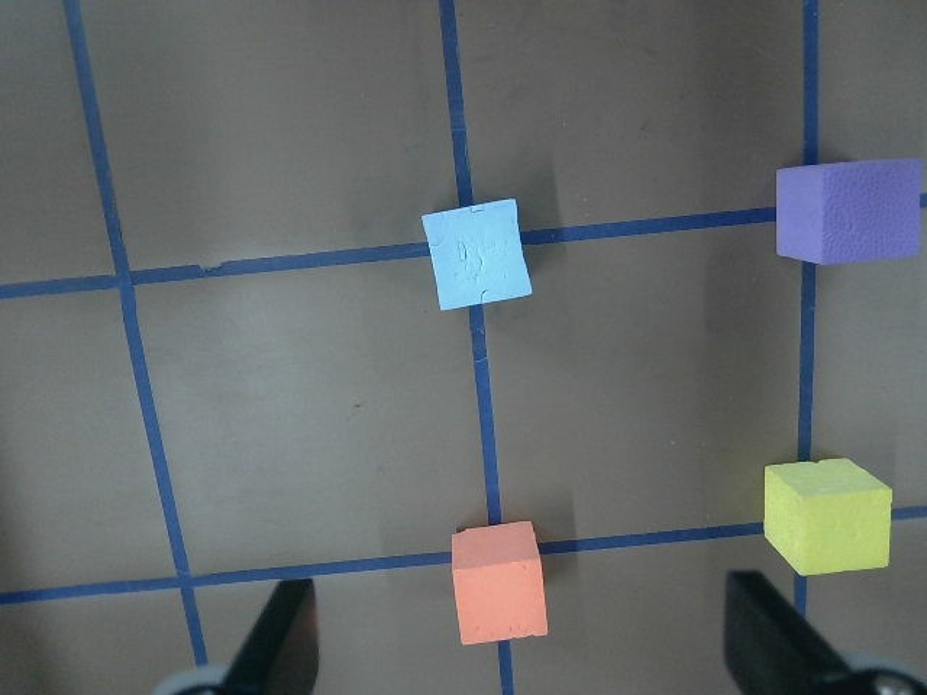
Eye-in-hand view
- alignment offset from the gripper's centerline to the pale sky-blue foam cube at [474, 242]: 0.8 cm left, then 9.3 cm up
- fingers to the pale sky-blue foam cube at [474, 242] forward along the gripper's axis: 26.4 cm
